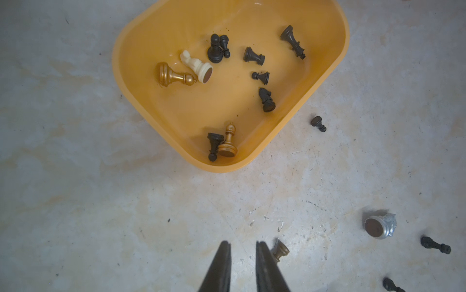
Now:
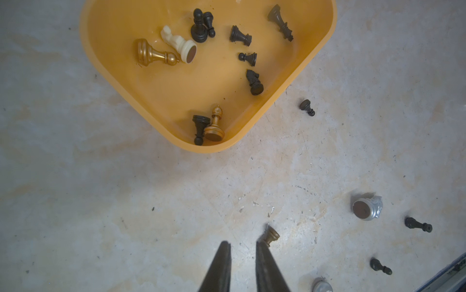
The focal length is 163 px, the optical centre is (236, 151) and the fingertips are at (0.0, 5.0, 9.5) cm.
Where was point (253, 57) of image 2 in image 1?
[265, 76]
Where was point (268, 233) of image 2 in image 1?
[278, 248]
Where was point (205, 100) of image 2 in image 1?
[219, 118]
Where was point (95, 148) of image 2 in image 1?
[119, 162]
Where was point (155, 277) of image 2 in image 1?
[169, 285]
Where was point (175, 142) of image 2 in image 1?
[190, 161]
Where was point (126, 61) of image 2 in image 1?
[148, 82]
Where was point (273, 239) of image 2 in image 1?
[282, 254]
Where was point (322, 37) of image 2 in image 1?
[336, 57]
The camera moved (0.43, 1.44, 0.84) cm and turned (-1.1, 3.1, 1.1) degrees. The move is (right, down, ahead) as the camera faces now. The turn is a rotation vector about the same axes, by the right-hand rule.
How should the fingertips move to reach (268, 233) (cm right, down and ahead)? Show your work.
Same point in image 1: (278, 248)
Lens distortion: small
Without the rotation = (278, 248) rotated by (1.1, -3.1, -1.1) degrees = (270, 242)
Parallax in y = 242 - 233 = 9 px, too small to triangulate
Depth ≈ 20.8 cm
Right of the camera ≈ 4.0 cm
Down from the camera ≈ 9.8 cm
Offset = (right, down, depth) - fingertips = (4.0, 9.8, 20.8) - (0.0, 5.0, 9.5) = (4.0, 4.8, 11.3) cm
Between the fingers? no
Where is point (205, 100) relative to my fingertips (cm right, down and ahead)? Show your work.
Same point in image 1: (219, 118)
Lens distortion: small, but non-square pixels can throw off triangulation
Depth ≈ 20.8 cm
Right of the camera ≈ -4.0 cm
Down from the camera ≈ -6.0 cm
Offset = (right, down, depth) - fingertips = (-4.0, -6.0, 20.8) - (0.0, 5.0, 9.5) = (-4.0, -11.0, 11.3) cm
Between the fingers? no
